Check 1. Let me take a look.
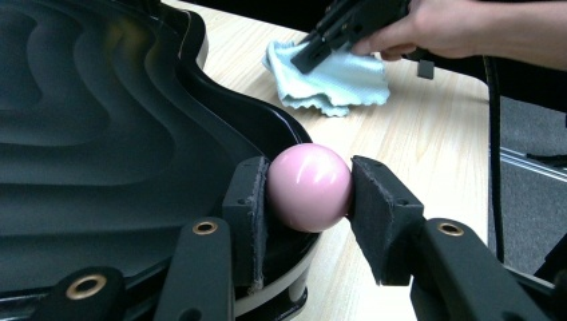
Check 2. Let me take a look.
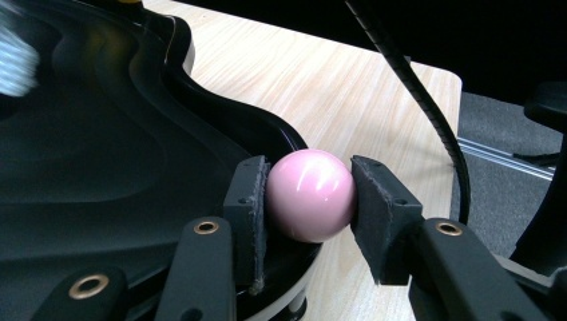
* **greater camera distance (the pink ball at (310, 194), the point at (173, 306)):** pink ball at (310, 194)
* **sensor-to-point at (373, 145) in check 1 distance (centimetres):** 31
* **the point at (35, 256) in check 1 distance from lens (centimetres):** 10
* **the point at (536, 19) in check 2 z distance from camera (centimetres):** 107
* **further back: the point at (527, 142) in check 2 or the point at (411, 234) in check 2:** point at (527, 142) in check 2
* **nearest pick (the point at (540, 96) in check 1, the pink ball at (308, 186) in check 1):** pink ball at (308, 186) in check 1
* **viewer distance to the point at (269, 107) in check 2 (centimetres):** 34
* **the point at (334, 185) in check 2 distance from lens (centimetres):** 9
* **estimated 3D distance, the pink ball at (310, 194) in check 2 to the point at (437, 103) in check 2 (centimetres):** 35
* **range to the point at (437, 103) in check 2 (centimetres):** 37
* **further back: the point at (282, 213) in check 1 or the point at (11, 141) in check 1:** point at (11, 141) in check 1
